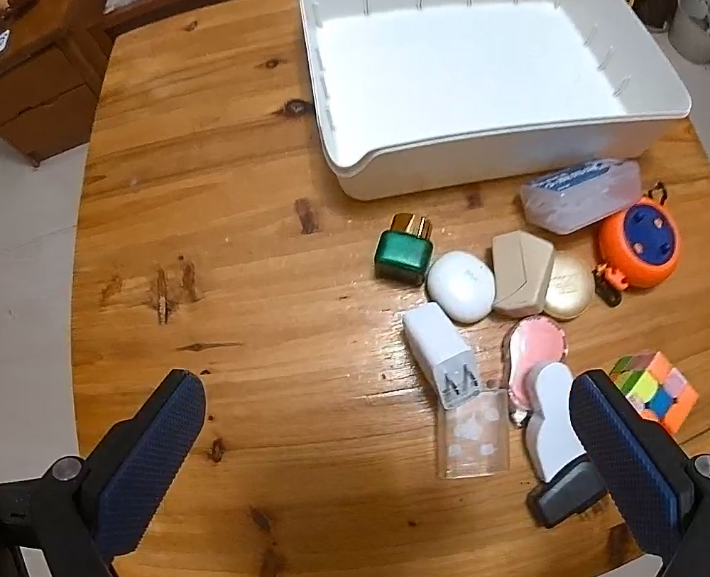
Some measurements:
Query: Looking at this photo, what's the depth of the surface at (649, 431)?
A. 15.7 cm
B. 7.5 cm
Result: B
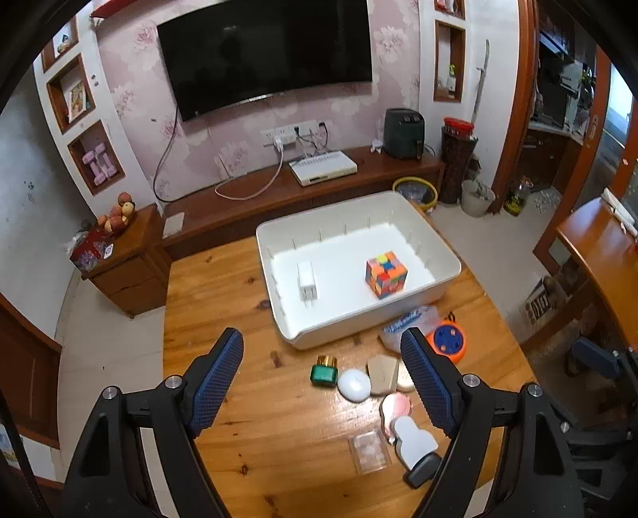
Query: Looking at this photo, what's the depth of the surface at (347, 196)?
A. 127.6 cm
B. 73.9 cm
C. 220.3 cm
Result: A
